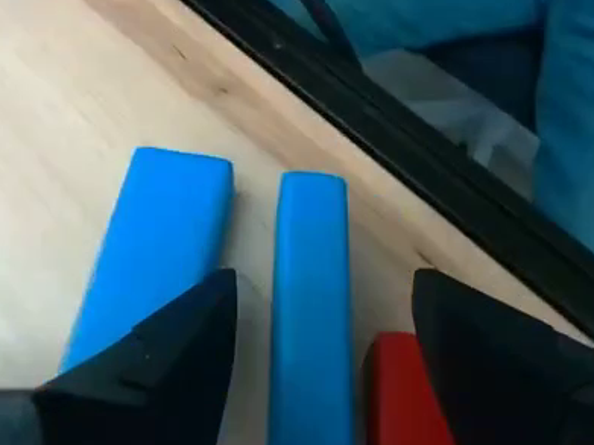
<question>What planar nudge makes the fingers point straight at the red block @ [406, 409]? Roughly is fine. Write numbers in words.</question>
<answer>right fourteen millimetres, down thirteen millimetres</answer>
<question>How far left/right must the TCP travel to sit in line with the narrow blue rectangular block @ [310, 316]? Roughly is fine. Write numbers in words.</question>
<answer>left four millimetres</answer>
